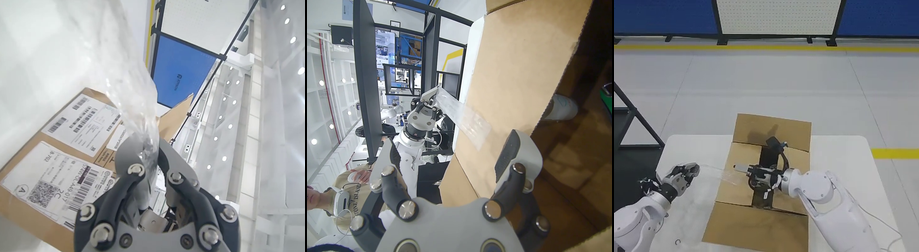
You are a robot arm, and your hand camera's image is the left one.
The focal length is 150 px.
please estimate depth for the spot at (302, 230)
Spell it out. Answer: three hundred ten centimetres
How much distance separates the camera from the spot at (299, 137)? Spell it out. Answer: three hundred ninety-seven centimetres
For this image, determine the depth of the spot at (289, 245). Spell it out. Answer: three hundred twenty-five centimetres
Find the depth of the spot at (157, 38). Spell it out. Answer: two hundred thirty-three centimetres
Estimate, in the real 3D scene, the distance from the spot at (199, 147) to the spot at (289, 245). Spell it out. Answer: four hundred fifty-seven centimetres
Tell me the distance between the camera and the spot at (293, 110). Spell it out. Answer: four hundred thirty-eight centimetres
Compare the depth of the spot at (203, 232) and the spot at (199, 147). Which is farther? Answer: the spot at (199, 147)
